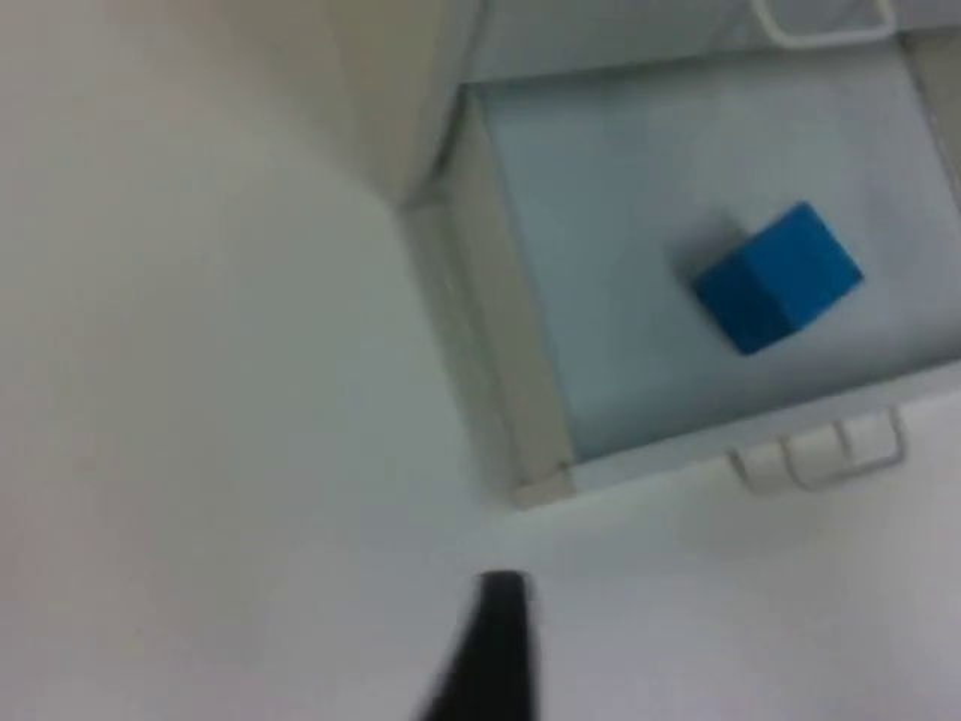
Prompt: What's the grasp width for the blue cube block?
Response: 0.047 m.

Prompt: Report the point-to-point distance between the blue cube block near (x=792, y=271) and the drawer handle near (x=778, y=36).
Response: 0.107 m.

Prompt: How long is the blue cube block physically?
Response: 0.070 m.

